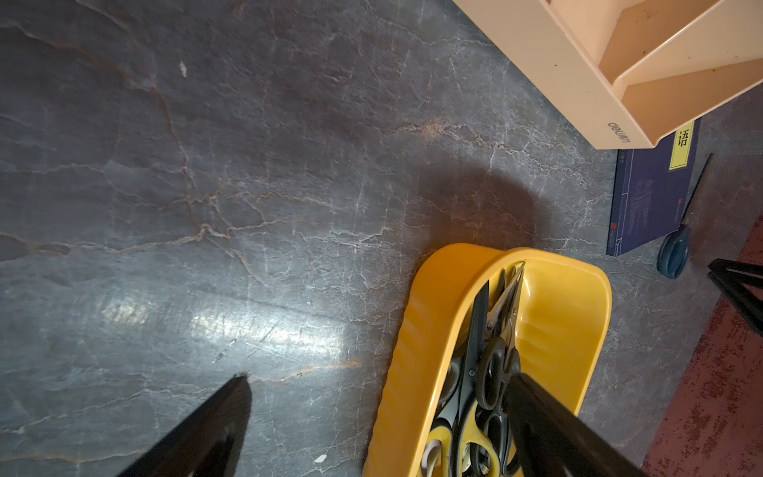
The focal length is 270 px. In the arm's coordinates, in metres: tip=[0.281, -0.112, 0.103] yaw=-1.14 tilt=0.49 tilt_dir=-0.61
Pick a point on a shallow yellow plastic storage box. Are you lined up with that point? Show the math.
Shallow yellow plastic storage box: pixel (565, 303)
Spot straight below the gripper: (319, 287)
Offset right in the image: about 0.203 m
Offset up in the image: about -0.036 m
Image right, in the arm's axes = (cos(yaw), sin(yaw)) = (cos(-1.14), sin(-1.14)) = (0.418, -0.909)
Image up, in the arm's axes = (-sin(yaw), cos(yaw)) = (0.909, 0.418)
Move = offset right * image right + offset up * image up = 0.203 * (0.418, -0.909) + (-0.036) * (0.909, 0.418) = (0.052, -0.200) m
New position = tip + move = (0.281, -0.112) + (0.052, -0.200) = (0.333, -0.312) m
Distance to move = sqrt(0.052^2 + (-0.200)^2) = 0.207 m
Lined up (within 0.02 m)? 0.207 >= 0.02, so no
